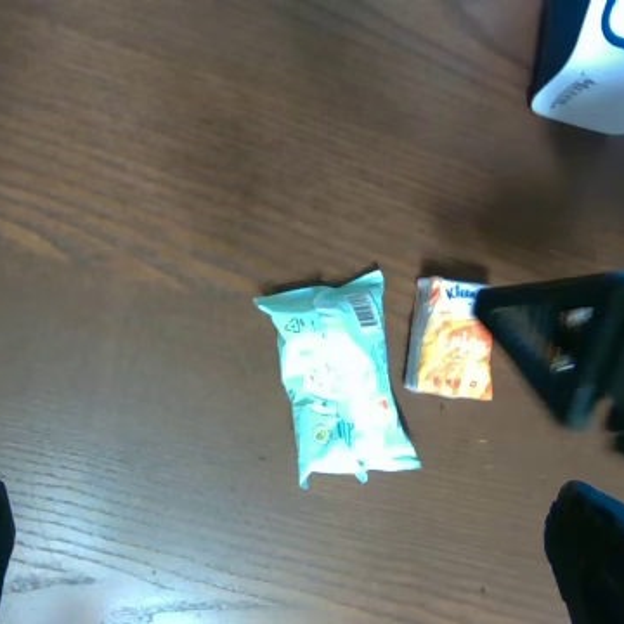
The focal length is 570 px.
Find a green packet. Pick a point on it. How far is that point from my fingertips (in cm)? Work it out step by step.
Where the fingertips would meet: pixel (271, 512), depth ≈ 9.5 cm
Green packet: pixel (328, 319), depth ≈ 33.4 cm
Forward = object depth - fingertip depth = 33.4 - 9.5 = 23.9 cm
Right of the fingertips ≈ 3.2 cm
Down from the fingertips ≈ -3.0 cm
Distance = √(forward² + right² + down²) = √(23.9² + 3.2² + (-3.0)²) = 24.3 cm
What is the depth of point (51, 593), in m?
0.331
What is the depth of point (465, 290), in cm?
35.0
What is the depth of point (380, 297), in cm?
35.9
